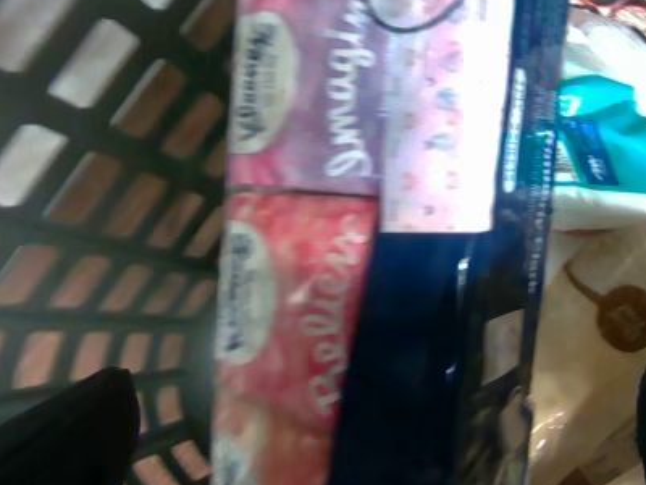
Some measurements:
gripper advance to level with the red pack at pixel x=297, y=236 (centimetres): 3.4
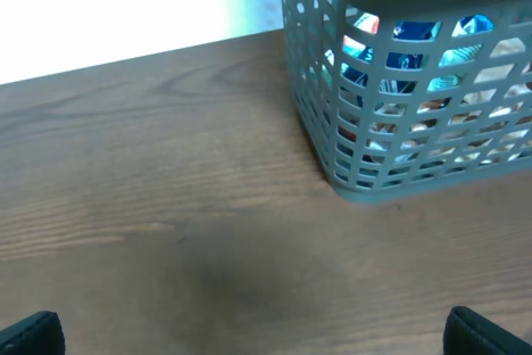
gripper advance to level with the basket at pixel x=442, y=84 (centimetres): 21.0
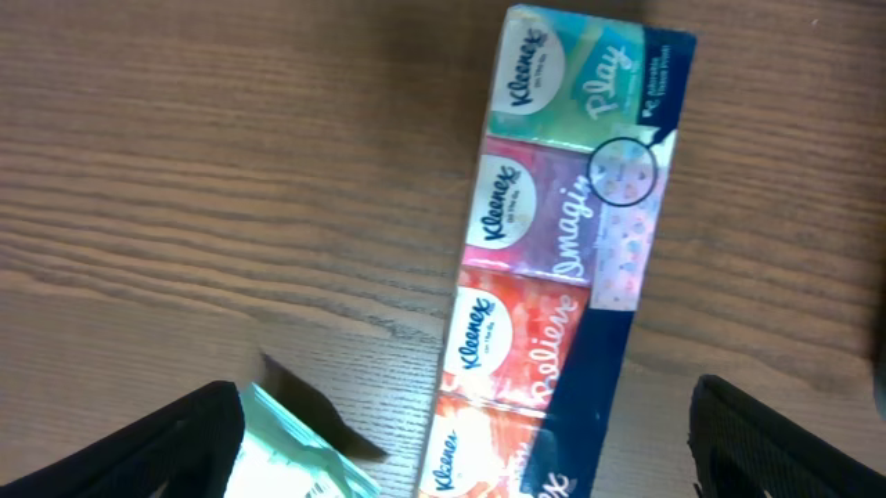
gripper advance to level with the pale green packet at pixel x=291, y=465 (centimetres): 7.7
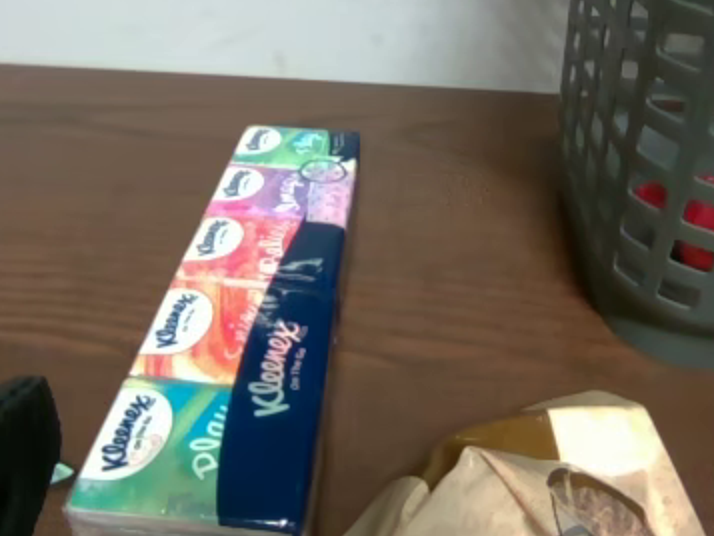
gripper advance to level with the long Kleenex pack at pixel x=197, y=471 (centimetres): 7.6
